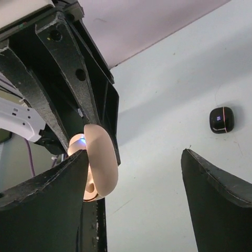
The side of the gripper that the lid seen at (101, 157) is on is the left.
